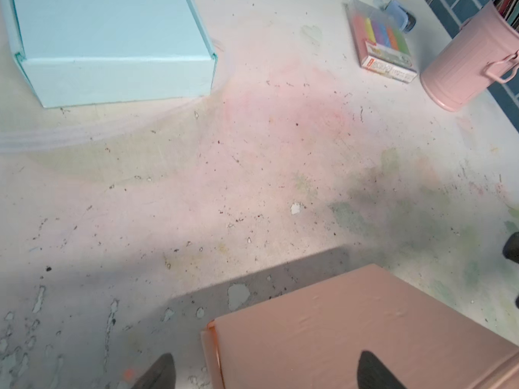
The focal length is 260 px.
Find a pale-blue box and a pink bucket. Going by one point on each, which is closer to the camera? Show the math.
Pale-blue box: at (108, 36), depth ≈ 21.5 cm
Pink bucket: at (488, 49), depth ≈ 36.2 cm
Comparison: 21.5 < 36.2
Answer: pale-blue box
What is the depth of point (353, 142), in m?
0.333
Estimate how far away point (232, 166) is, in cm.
25.9
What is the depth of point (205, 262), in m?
0.216
